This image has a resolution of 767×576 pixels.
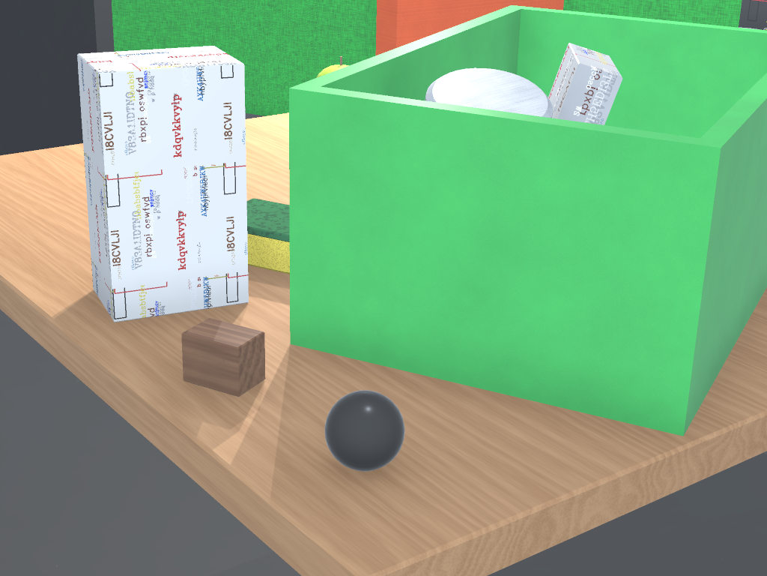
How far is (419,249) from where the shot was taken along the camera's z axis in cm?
74.2

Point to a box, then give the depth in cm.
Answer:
(165, 179), 81.4 cm

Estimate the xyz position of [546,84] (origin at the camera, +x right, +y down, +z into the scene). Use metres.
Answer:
(0.140, -0.175, 1.059)

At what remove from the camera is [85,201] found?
1.077 m

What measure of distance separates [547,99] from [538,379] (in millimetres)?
199

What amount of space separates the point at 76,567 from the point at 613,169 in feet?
3.892

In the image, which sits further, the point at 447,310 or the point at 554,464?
the point at 447,310

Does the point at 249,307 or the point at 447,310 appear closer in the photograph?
the point at 447,310

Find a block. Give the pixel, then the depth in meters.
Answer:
[223,356], 0.732 meters

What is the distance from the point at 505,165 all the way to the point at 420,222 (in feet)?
0.221

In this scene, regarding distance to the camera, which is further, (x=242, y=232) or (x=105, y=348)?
(x=242, y=232)

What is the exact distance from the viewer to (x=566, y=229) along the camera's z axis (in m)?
0.695

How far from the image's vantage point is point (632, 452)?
2.250ft

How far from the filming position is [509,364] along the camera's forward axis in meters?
0.740

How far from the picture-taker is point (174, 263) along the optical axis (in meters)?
0.838

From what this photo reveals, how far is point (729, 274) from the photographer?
74.7cm

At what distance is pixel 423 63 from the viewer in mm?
885

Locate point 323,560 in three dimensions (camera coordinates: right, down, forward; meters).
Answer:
(-0.029, 0.132, 0.597)

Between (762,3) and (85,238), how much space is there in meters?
0.727
